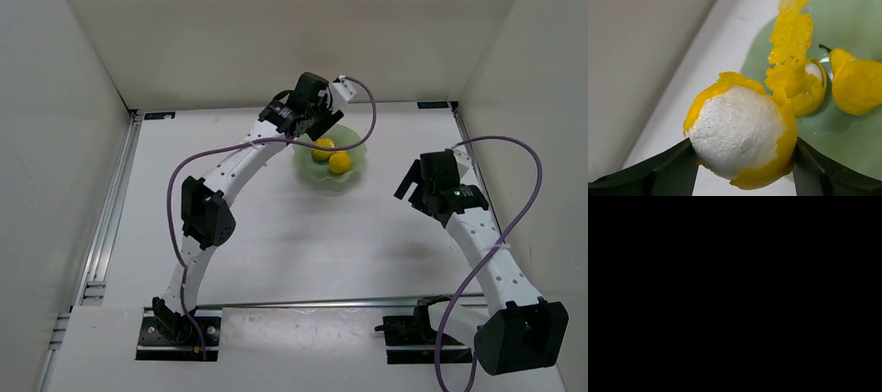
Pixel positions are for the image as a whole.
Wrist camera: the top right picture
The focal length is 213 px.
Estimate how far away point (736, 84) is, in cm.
12.6
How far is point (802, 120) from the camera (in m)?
0.312
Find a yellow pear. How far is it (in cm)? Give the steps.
Location: (862, 84)
Endpoints: (841, 109), (858, 59)
Apparent span = √((858 - 841)² + (109 - 59)²) = 53 px
Actual span ≈ 6.0 cm
Depth = focal length · actual span / apparent span = 213 · 6.0 / 53 = 24.1 cm
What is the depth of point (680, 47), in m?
0.396
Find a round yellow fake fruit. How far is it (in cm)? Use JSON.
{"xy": [741, 128], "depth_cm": 11.2}
